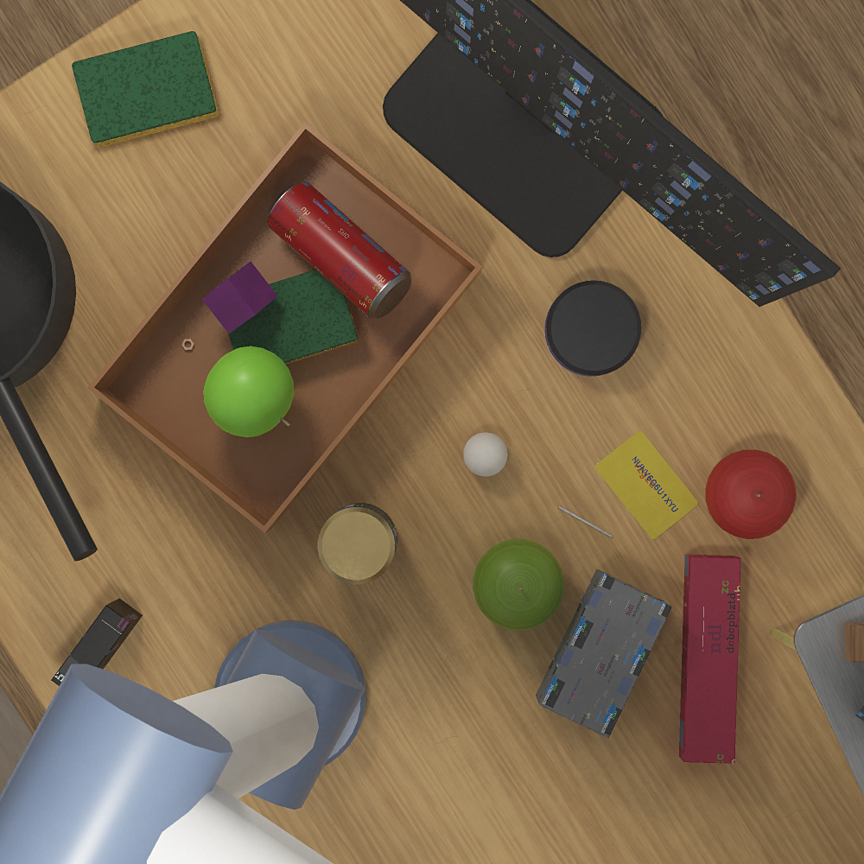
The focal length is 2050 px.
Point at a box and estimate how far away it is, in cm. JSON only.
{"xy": [102, 638], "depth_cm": 178.6}
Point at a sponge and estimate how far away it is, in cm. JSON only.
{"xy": [145, 89], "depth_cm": 183.2}
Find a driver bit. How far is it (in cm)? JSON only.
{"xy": [585, 521], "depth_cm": 186.0}
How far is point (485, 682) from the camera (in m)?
1.862
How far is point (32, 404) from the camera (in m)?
1.863
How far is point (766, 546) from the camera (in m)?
1.863
